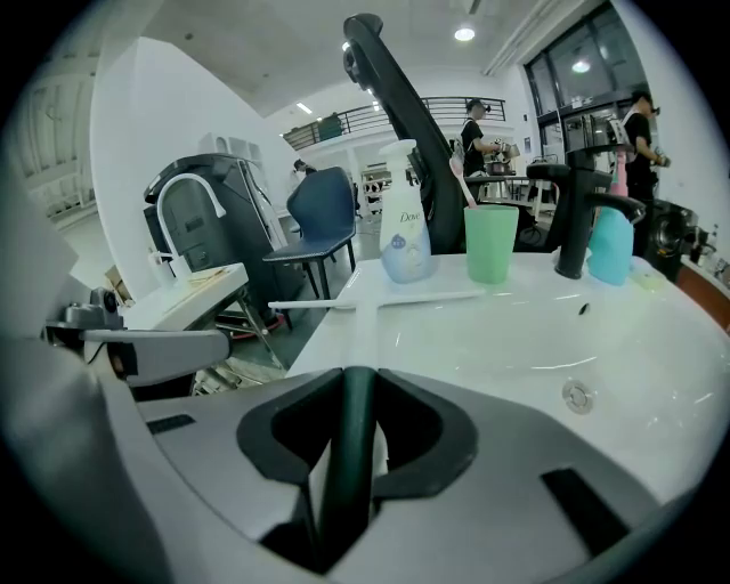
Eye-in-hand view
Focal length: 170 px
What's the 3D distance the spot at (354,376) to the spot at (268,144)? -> about 369.1 cm
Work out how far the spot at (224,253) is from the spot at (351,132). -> about 525.3 cm
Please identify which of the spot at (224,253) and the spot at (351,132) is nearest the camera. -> the spot at (224,253)
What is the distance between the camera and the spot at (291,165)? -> about 292.1 cm
